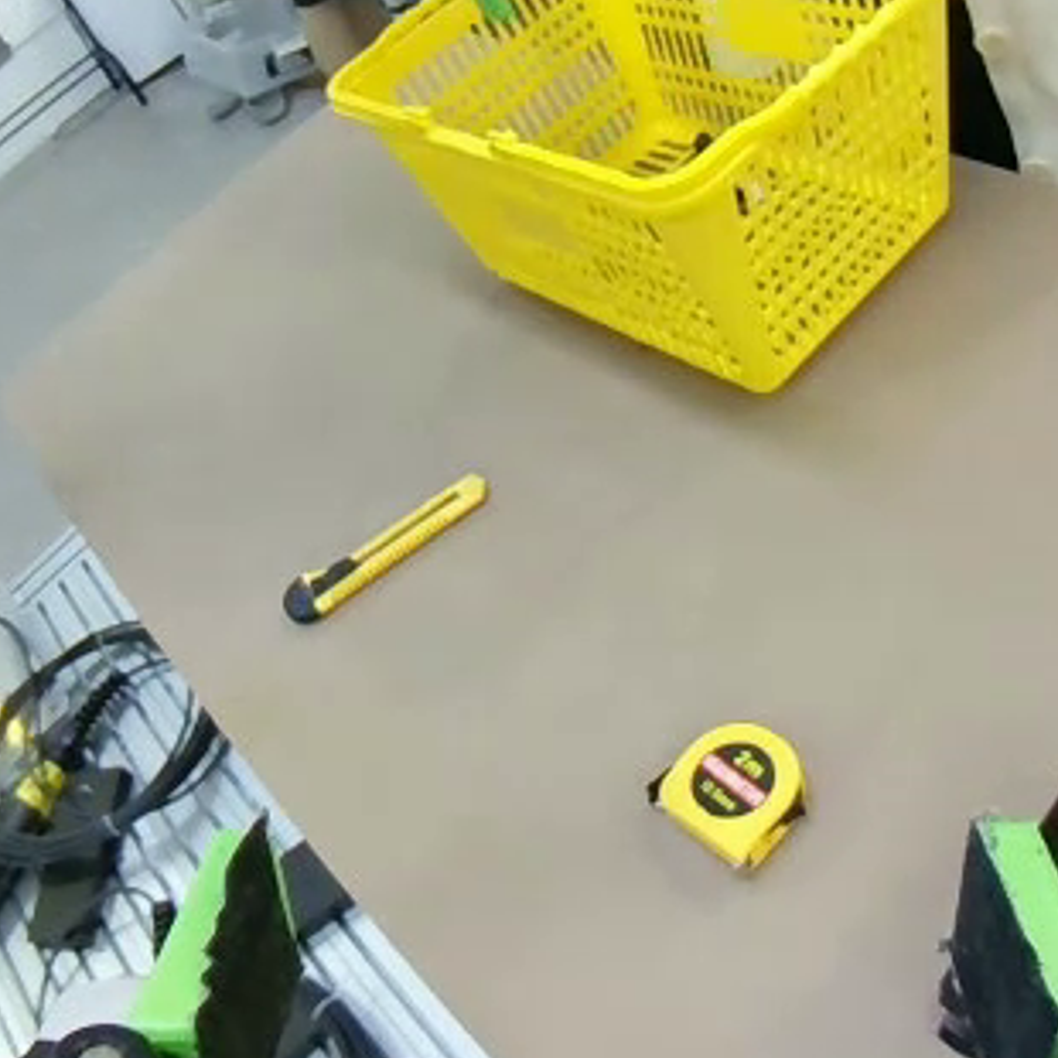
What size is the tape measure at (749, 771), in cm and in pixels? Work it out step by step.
True size ≈ 5.8 cm
Opposite edges: (697, 836), (779, 735)
Size in pixels = √((779 − 697)² + (836 − 735)²) = 130 px
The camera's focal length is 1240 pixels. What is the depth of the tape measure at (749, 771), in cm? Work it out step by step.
Distance = focal length × true size ÷ size in pixels = 1240 × 5.8 ÷ 130 = 55.3 cm
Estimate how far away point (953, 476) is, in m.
0.627
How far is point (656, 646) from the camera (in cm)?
62.7
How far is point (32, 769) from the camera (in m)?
0.899
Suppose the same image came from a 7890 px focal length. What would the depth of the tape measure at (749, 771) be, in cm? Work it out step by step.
Distance = focal length × true size ÷ size in pixels = 7890 × 5.8 ÷ 130 = 352.0 cm
